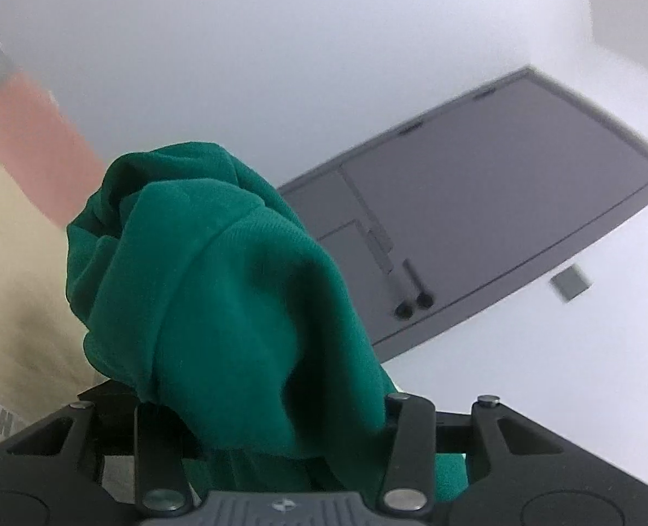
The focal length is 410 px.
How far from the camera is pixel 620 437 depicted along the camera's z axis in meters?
0.77

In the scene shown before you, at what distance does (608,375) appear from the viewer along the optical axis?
2.887 feet

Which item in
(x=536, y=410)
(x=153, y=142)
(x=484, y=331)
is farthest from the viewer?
(x=153, y=142)

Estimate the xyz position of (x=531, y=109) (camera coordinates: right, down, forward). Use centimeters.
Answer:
(83.7, -62.7, 140.5)

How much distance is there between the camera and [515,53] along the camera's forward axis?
145.7 cm

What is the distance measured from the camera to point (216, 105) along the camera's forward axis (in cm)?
137.2

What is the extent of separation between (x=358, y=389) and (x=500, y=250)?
48.60 inches

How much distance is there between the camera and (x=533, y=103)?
4.635 feet

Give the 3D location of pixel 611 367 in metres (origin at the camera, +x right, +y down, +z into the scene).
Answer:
(0.797, 0.262, 0.889)

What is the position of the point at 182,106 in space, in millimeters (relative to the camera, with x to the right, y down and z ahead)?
(-498, -573, 1338)

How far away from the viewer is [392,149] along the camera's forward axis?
1.54m

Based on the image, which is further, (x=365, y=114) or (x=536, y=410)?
(x=365, y=114)

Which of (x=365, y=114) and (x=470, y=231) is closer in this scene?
(x=470, y=231)

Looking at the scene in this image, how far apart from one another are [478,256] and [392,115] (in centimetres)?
70.2

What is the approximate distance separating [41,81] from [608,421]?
2046mm

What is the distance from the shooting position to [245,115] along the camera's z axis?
4.678 feet

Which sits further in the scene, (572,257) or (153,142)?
(153,142)

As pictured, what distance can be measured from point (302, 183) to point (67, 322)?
141.4cm

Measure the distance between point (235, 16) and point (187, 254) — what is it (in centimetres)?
140.6

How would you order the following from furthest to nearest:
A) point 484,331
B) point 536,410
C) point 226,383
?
1. point 484,331
2. point 536,410
3. point 226,383

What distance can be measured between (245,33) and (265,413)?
143.3 centimetres

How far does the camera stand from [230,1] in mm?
1137

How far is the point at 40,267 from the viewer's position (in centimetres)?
27.2
